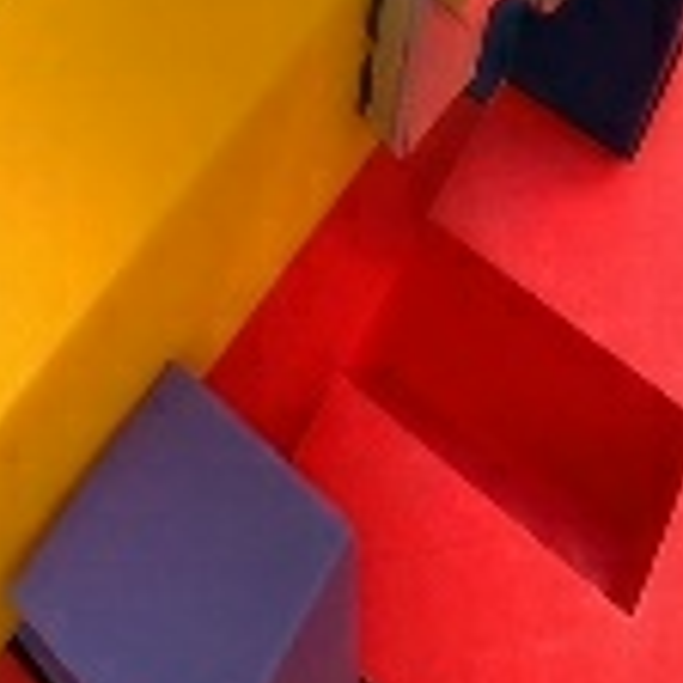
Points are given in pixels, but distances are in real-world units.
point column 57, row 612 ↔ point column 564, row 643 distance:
10.0 cm
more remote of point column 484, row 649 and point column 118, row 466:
point column 484, row 649
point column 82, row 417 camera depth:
10.9 cm
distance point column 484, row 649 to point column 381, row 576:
2.0 cm
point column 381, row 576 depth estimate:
18.0 cm
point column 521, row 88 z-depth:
21.8 cm
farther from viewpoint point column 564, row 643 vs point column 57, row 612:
point column 564, row 643
